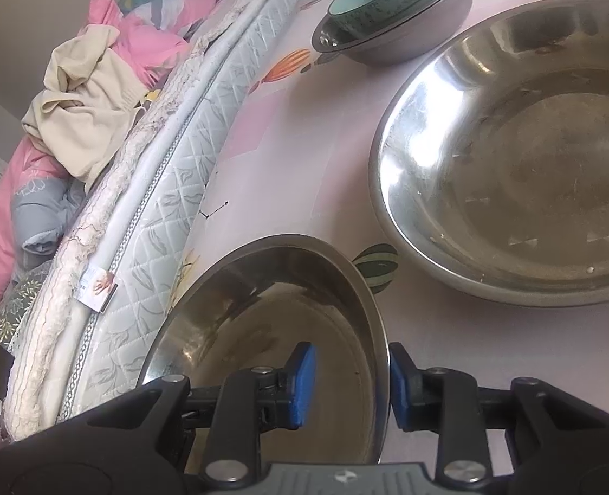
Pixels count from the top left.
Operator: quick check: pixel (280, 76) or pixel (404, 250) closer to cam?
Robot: Pixel (404, 250).
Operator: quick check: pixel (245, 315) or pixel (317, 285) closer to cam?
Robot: Pixel (317, 285).
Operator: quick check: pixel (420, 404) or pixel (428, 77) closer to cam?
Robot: Pixel (420, 404).
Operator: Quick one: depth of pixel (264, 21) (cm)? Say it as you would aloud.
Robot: Ninety-eight centimetres.
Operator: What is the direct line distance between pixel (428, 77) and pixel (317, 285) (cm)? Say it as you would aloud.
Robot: Fourteen centimetres.
